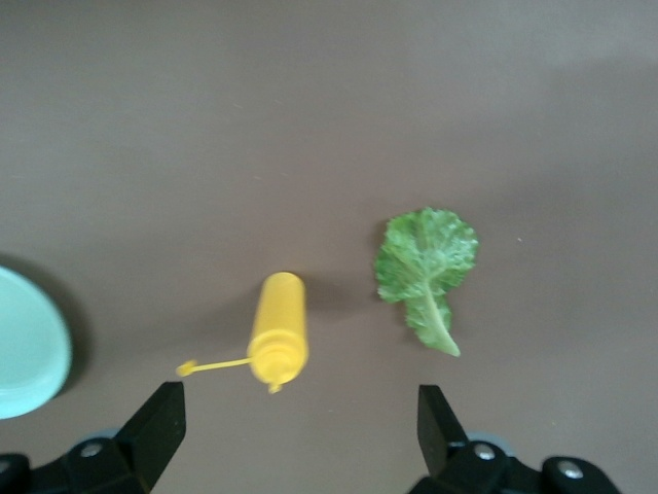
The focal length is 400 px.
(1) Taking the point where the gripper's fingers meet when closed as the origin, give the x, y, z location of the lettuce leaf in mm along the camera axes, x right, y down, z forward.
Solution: (117, -56, 272)
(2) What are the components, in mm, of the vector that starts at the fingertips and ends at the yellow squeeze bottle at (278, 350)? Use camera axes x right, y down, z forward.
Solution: (-31, 21, 151)
